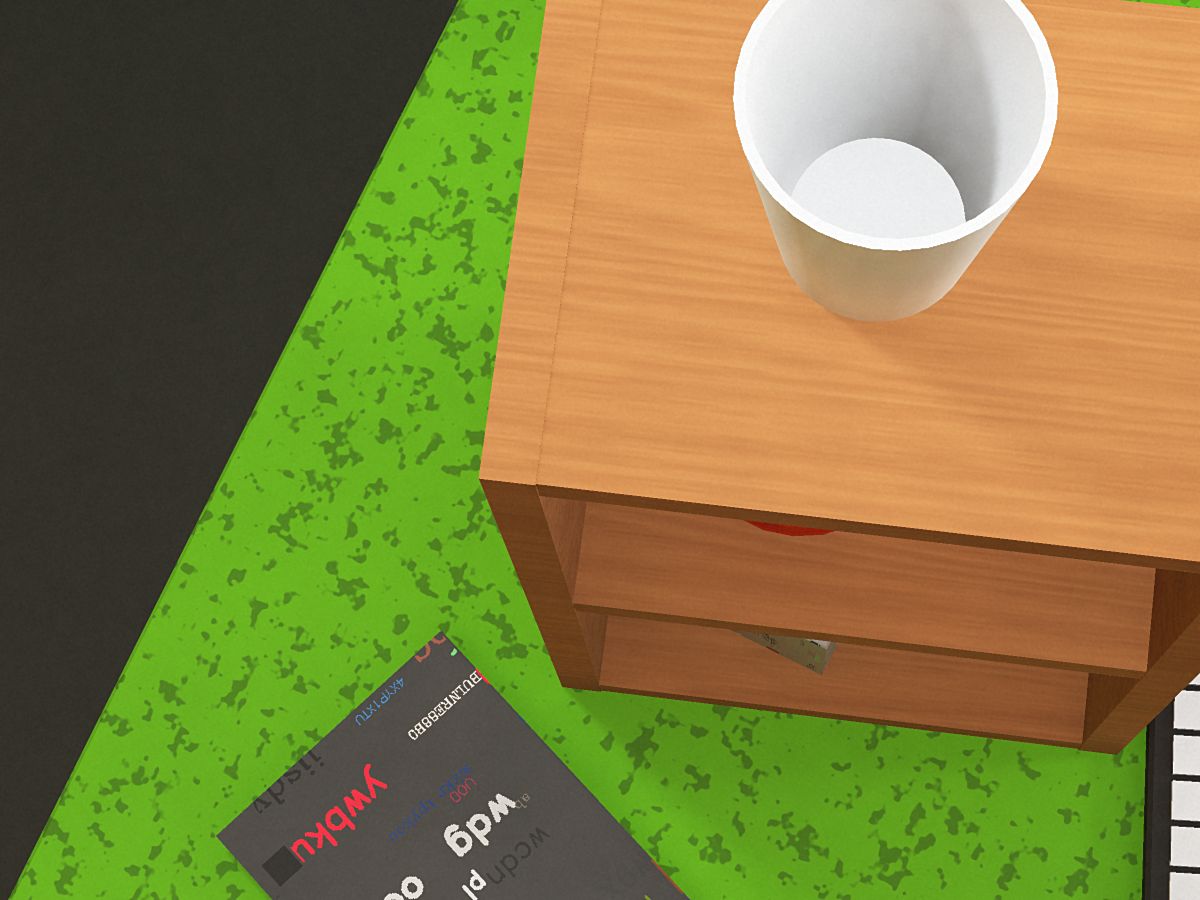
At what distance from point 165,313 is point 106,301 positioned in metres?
0.041

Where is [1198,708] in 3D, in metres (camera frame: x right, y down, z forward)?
(0.250, 0.108, 1.214)

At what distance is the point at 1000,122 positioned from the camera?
79.7cm

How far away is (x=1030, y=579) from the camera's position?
40.59 inches

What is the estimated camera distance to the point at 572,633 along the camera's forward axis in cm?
110.1

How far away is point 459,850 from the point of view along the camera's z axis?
3.995 feet

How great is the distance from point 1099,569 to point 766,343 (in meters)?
0.233

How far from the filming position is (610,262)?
2.819 ft

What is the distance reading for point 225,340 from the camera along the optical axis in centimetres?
195.0

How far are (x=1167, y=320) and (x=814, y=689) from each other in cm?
40.8

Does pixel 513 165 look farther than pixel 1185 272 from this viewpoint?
Yes

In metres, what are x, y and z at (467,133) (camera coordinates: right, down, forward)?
(-0.060, -0.142, 1.305)

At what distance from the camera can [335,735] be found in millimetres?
1231

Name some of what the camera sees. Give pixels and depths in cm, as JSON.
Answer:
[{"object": "cup", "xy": [891, 139], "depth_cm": 85.9}]

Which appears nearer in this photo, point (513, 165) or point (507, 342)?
point (507, 342)

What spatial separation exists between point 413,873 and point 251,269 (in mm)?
818

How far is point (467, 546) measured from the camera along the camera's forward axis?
1.262 m

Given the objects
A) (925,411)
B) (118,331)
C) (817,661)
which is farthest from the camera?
(118,331)
